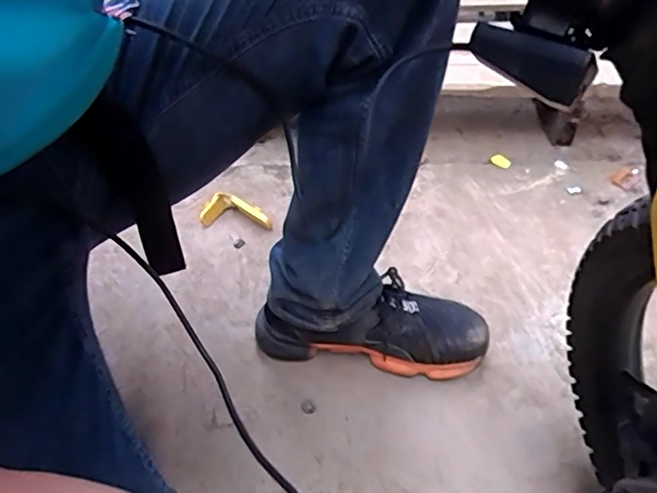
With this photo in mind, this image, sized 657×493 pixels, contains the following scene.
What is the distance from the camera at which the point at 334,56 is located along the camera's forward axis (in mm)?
407

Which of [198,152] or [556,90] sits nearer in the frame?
[556,90]

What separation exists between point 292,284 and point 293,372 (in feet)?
0.466

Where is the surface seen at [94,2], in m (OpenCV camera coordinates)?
(-0.155, -0.162, 0.347)

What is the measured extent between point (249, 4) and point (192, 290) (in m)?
0.457

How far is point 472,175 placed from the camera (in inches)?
36.29

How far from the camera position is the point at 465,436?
1.970ft

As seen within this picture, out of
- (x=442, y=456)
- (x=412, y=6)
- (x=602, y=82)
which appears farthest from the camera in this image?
(x=602, y=82)

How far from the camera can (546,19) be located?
31.3 cm

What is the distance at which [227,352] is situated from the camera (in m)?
0.668

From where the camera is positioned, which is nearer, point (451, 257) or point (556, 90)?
point (556, 90)

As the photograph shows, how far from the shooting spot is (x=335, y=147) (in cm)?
46.5

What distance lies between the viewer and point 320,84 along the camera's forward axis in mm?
427

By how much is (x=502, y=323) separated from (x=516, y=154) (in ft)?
1.234

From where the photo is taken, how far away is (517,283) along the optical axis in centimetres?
75.7

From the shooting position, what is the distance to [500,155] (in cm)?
94.8

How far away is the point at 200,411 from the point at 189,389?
0.113ft

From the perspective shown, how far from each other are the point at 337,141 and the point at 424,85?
8.2cm

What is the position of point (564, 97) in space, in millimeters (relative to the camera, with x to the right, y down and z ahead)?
(133, -84, 317)

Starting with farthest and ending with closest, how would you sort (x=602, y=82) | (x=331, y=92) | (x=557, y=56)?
1. (x=602, y=82)
2. (x=331, y=92)
3. (x=557, y=56)

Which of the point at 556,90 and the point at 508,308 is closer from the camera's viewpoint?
the point at 556,90

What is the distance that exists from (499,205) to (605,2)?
0.593 m

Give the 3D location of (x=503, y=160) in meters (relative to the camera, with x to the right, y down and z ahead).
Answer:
(0.298, -0.146, 0.948)
